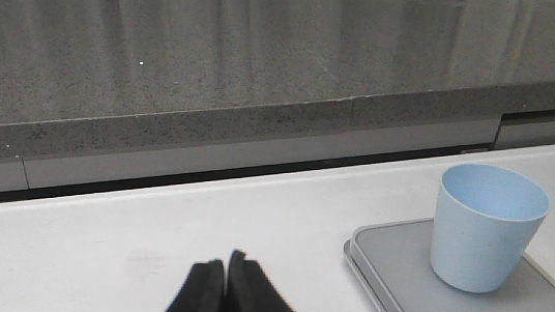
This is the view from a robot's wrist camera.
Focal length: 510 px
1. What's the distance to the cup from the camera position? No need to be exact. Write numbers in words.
thirty-six centimetres
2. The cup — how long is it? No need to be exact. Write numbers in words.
ten centimetres
